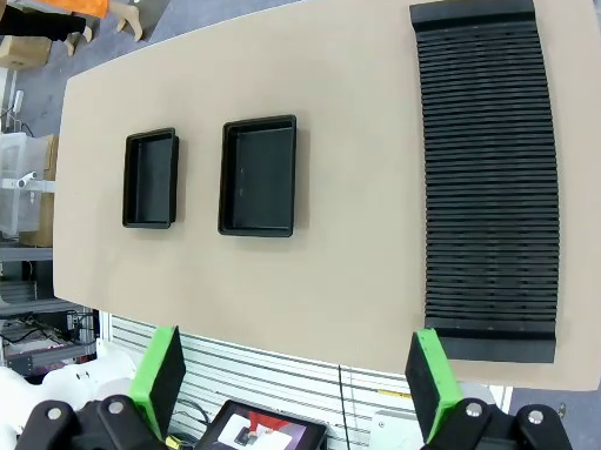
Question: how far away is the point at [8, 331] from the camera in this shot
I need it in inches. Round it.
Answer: 78 in

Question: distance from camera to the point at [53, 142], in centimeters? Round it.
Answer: 200 cm

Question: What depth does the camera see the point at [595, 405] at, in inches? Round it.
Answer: 43 in

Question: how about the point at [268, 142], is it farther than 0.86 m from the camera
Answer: no

